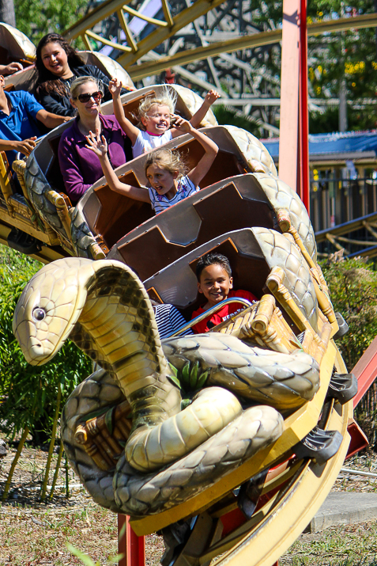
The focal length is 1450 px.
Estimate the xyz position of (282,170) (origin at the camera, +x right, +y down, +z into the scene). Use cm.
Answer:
(58, -69, 890)

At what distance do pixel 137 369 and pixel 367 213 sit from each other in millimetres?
20603

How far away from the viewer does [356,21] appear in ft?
42.1

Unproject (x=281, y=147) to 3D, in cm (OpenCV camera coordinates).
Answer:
(59, -85, 907)

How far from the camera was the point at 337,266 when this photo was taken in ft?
47.2

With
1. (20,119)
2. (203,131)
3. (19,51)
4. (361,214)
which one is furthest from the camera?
(361,214)

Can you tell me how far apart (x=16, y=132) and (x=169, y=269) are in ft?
11.1

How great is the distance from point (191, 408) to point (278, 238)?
1776 mm

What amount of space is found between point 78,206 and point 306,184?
2784mm

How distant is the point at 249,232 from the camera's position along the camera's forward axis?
596cm

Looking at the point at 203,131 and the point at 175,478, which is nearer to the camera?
the point at 175,478

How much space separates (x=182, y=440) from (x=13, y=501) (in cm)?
842

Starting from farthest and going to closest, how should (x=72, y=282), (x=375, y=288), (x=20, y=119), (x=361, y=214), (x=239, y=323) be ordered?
1. (x=361, y=214)
2. (x=375, y=288)
3. (x=20, y=119)
4. (x=239, y=323)
5. (x=72, y=282)

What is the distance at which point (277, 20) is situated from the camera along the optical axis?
4107 cm

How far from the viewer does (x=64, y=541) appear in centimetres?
1065

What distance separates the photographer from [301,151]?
31.5 feet

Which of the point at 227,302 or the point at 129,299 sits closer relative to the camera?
the point at 129,299

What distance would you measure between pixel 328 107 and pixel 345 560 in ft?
137

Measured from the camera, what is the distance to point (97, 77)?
9859 mm

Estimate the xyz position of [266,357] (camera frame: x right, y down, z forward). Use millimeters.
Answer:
(257, 244, 4752)

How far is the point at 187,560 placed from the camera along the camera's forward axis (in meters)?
4.85

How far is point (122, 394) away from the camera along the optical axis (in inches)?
192

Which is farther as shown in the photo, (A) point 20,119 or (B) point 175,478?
(A) point 20,119
